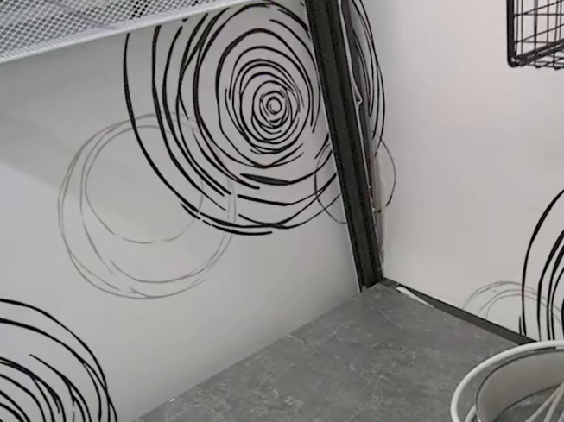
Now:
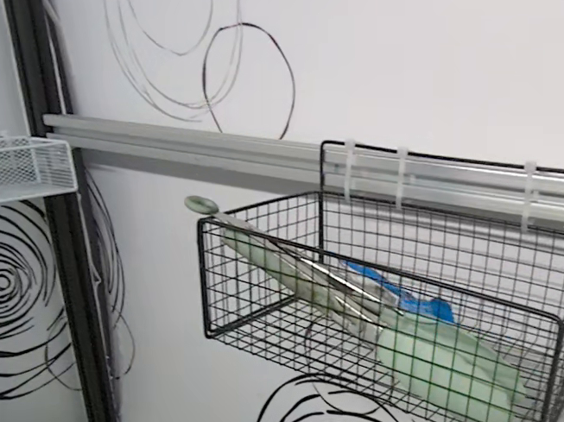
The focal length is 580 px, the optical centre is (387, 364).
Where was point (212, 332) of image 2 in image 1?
[517, 59]
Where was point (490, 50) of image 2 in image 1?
out of view
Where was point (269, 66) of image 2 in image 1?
out of view
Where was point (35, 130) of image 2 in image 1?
out of view
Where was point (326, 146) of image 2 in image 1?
out of view
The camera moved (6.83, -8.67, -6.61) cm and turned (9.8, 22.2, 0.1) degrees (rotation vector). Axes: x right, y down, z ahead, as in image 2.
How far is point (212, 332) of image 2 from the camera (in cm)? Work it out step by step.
Same point in image 1: (517, 59)
Lens distortion: small, but non-square pixels can throw off triangulation
Depth by eye ≈ 44.6 cm
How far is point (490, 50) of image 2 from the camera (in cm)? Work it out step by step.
Same point in image 1: out of view, so can't triangulate
Depth by eye ≈ 44.8 cm
